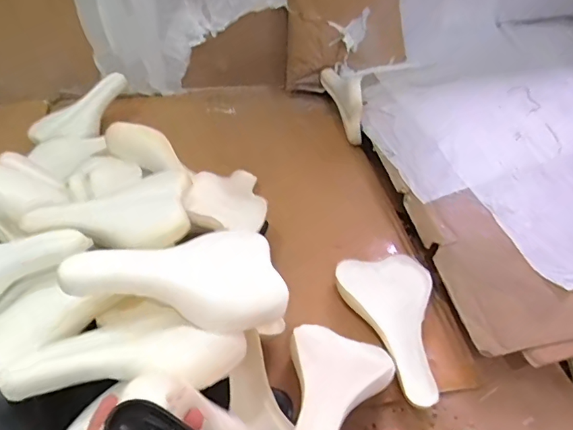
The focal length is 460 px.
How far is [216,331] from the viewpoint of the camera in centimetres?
51.9

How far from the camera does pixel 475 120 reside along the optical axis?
97.1 cm

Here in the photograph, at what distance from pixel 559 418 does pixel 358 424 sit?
0.894 feet

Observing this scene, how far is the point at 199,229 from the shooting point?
713 mm

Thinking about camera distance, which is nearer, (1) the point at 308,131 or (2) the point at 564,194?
(2) the point at 564,194

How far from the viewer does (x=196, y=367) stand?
1.688 ft

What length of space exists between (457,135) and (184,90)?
667 mm

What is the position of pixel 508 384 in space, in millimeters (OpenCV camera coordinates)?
(308, 234, 644)

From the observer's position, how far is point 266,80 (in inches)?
47.29

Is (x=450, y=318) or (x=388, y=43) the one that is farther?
(x=388, y=43)

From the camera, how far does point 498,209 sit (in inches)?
31.00

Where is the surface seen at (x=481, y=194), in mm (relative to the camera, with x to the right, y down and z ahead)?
(344, -35, 821)

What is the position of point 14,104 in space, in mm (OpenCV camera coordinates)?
(-642, -260, 1096)

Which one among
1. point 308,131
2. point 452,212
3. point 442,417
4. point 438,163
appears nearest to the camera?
point 442,417

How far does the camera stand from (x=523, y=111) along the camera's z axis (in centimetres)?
99.1

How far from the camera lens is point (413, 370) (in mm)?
626

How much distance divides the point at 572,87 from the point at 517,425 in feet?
2.57

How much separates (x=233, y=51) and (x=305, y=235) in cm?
56.6

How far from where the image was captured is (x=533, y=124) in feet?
3.10

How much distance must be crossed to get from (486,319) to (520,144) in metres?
0.41

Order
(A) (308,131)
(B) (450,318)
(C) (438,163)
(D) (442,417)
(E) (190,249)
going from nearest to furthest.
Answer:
1. (E) (190,249)
2. (D) (442,417)
3. (B) (450,318)
4. (C) (438,163)
5. (A) (308,131)

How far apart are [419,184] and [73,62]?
2.771 ft

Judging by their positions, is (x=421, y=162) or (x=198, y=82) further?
(x=198, y=82)
